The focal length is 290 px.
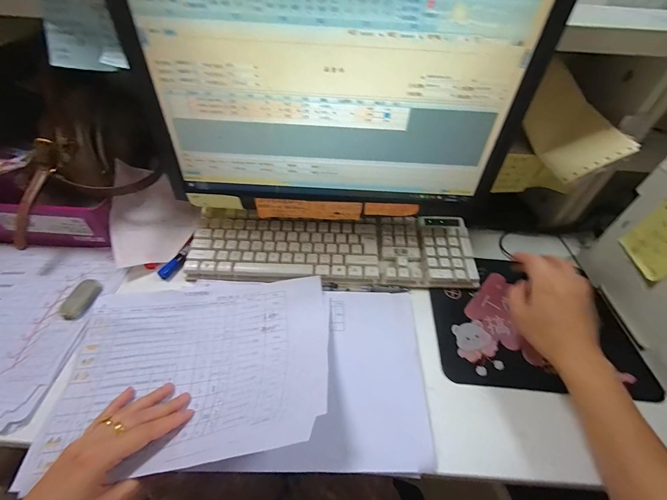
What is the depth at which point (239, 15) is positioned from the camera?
0.293 meters

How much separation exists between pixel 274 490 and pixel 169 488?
0.155m

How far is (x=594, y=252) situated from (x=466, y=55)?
362 millimetres

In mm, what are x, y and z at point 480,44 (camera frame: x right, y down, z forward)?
(149, -208, 298)

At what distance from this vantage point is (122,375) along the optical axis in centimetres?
33.8

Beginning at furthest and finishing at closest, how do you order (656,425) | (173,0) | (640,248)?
(640,248)
(656,425)
(173,0)

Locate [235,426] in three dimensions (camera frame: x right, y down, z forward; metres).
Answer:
(-0.092, 0.166, 0.277)

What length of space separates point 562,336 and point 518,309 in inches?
1.92

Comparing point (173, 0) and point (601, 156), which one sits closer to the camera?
point (173, 0)

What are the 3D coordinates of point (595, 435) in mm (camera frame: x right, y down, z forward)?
(244, 173, 274)

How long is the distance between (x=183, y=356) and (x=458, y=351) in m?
0.339

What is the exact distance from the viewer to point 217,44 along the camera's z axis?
1.014 feet

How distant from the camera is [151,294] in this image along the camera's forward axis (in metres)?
0.408

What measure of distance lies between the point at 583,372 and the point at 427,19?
0.378 metres

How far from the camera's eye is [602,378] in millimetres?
281

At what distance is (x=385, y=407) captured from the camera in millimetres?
321

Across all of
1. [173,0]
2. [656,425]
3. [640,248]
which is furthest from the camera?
[640,248]

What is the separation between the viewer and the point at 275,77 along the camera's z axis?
32.8 cm

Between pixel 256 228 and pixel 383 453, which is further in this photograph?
pixel 256 228

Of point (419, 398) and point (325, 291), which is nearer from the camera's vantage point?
point (419, 398)

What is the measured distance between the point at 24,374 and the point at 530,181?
0.727 metres

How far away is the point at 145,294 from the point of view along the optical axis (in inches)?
16.01

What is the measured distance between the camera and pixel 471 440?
1.021ft
